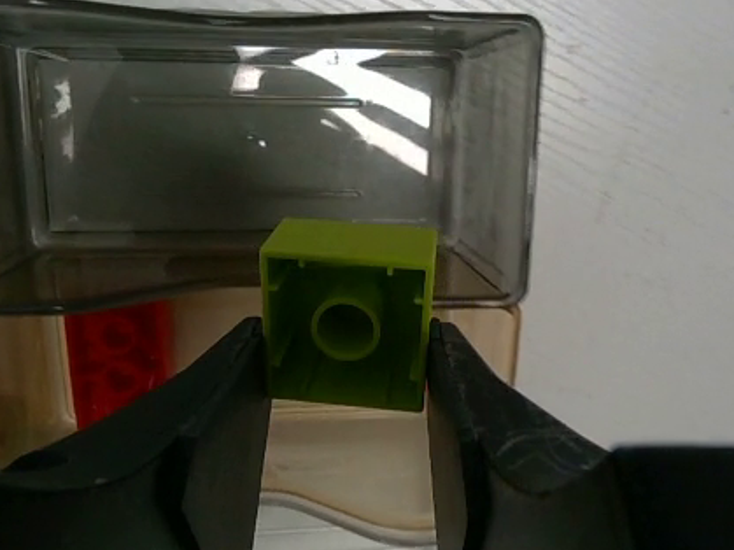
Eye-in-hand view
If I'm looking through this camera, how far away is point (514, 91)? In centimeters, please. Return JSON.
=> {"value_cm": 19.2}
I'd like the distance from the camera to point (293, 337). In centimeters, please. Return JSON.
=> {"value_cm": 14.4}
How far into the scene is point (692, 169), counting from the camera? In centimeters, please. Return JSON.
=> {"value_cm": 26.5}
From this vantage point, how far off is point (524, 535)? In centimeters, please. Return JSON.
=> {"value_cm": 4.8}
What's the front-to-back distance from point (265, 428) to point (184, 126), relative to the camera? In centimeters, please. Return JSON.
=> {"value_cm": 10.3}
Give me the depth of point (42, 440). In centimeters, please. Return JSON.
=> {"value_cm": 24.4}
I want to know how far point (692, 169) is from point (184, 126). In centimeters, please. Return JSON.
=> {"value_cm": 19.3}
